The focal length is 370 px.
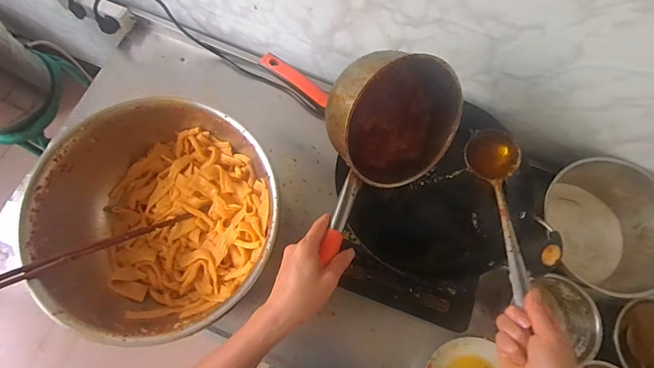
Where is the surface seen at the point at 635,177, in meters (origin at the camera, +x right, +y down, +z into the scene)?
(0.545, -0.011, 0.666)

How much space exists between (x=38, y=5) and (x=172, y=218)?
825 millimetres

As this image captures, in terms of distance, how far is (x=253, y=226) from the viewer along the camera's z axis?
2.156 feet

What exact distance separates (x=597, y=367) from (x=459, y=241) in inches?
12.16

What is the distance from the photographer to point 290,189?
776 millimetres

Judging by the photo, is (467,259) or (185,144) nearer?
(467,259)

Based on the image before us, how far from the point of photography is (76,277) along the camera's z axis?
1.935ft

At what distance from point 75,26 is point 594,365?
1510 mm

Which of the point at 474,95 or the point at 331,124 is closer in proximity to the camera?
the point at 331,124

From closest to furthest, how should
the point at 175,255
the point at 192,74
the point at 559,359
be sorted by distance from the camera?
1. the point at 559,359
2. the point at 175,255
3. the point at 192,74

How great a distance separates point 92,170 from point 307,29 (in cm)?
45.9

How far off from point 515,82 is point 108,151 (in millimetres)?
704

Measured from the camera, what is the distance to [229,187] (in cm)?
69.4

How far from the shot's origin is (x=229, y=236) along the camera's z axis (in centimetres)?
65.7

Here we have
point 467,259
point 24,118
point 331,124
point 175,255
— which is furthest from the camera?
point 24,118

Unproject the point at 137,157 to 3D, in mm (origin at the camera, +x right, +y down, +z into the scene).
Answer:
(-367, -52, 718)

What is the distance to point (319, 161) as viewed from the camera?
2.604 ft

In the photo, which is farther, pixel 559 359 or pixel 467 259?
pixel 467 259

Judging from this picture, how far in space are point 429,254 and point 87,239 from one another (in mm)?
610

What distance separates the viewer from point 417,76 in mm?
507

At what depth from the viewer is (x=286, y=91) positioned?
82.6 cm

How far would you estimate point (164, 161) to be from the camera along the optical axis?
0.736 m

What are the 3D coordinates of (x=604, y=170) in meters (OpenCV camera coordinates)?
(0.511, -0.025, 0.696)
